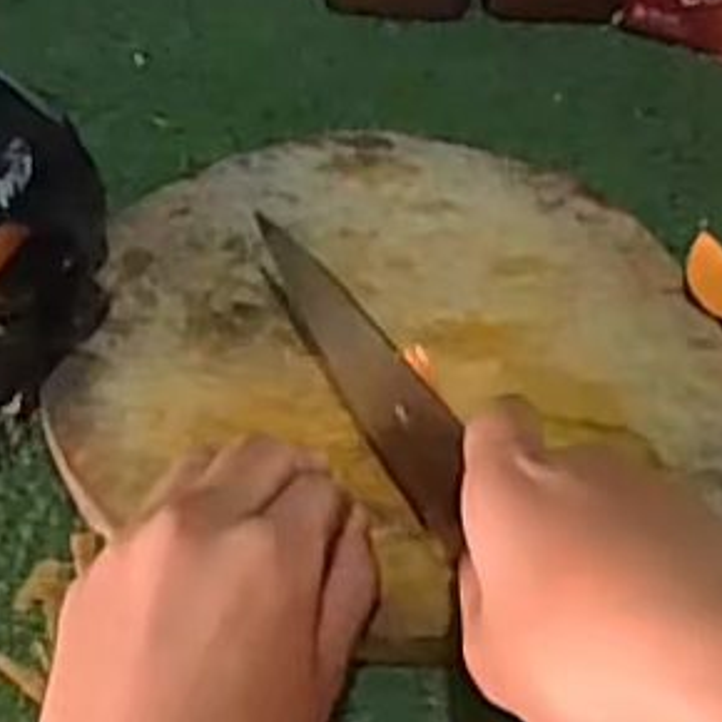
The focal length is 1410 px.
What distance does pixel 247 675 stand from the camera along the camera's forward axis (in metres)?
0.356

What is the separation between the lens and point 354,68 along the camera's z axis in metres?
0.659

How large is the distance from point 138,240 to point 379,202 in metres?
0.096

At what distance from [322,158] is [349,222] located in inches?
1.66

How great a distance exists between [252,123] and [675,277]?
0.207 meters

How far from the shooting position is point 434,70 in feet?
2.179

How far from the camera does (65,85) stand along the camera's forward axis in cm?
63.1

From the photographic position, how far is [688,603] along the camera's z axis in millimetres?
296

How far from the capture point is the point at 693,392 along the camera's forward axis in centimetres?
49.7

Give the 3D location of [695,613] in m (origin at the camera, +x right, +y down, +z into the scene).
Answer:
(0.069, 0.051, 0.294)

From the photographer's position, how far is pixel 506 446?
1.192 ft

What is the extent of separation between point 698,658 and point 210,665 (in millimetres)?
125

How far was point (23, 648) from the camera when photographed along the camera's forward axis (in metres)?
0.423

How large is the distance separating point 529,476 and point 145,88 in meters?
0.357

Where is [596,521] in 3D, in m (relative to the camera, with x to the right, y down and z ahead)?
(0.053, 0.036, 0.324)

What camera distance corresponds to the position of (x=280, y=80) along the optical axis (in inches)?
25.59

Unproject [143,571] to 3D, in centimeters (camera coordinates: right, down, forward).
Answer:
(-5.6, 5.4, 36.6)

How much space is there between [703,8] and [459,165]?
188 mm
